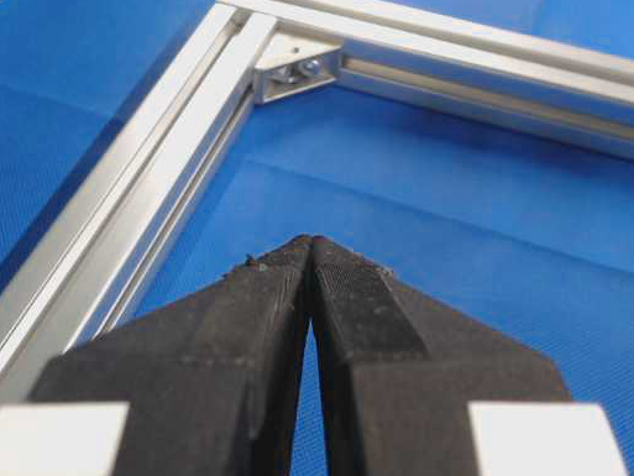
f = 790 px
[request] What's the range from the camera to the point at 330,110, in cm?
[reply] 34.0 cm
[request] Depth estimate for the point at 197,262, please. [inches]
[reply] 11.1 in
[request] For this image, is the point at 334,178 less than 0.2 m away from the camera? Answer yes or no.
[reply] no
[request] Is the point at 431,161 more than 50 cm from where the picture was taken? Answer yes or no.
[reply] no
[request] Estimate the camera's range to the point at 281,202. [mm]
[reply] 304 mm
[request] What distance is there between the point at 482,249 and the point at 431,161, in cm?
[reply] 4.8 cm
